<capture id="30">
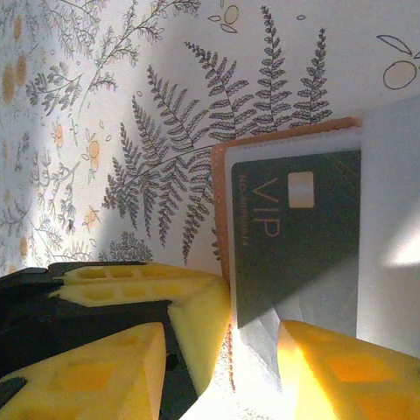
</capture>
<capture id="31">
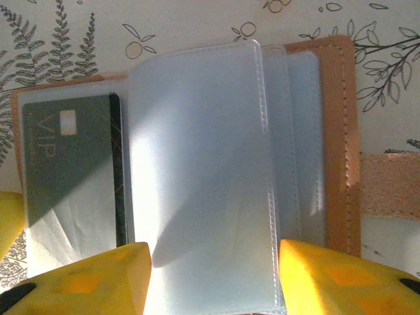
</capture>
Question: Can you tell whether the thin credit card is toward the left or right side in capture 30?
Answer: right

